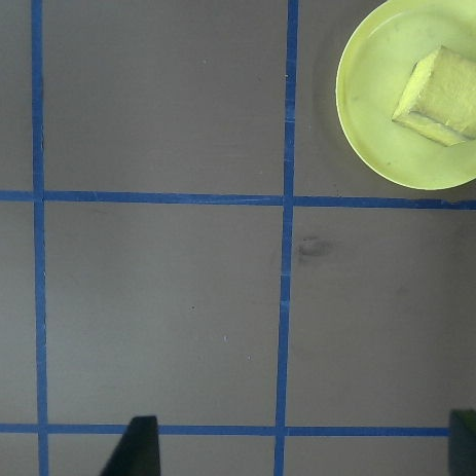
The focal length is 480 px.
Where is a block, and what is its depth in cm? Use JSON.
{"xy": [445, 98], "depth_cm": 40.2}
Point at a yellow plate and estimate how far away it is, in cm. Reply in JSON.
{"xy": [404, 30], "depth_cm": 45.3}
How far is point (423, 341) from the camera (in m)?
0.493
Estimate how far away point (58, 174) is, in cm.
46.2
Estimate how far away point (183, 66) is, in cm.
45.4
